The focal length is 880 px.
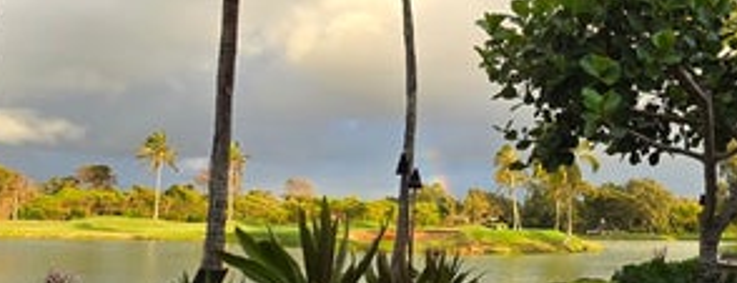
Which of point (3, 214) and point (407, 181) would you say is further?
point (3, 214)

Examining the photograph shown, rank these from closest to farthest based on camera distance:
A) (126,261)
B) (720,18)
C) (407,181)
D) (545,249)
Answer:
(720,18) → (407,181) → (126,261) → (545,249)

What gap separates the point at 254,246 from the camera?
552 centimetres

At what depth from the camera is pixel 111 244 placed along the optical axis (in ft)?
153

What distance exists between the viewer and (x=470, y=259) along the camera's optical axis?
4146cm

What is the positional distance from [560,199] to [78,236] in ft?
117

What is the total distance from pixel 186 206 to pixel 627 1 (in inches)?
2746

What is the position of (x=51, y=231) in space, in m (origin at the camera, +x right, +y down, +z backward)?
(-18.86, 5.29, -56.67)

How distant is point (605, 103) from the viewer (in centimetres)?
487

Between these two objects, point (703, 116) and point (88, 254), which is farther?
point (88, 254)

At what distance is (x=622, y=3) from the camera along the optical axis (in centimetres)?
536

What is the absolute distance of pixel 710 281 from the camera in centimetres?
582

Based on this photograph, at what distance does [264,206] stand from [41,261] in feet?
126

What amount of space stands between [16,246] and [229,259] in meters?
40.3

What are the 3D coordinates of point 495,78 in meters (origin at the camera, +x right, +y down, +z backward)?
(0.90, -0.44, -6.10)

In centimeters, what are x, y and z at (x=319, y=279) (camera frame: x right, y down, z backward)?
(-28, 83, -553)

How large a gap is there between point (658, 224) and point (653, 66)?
75743 mm

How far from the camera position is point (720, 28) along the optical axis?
214 inches

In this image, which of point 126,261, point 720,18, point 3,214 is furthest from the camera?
point 3,214

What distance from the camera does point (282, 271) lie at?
18.0 ft

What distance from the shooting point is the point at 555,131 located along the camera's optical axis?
19.8 ft

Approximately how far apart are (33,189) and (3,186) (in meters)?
3.88
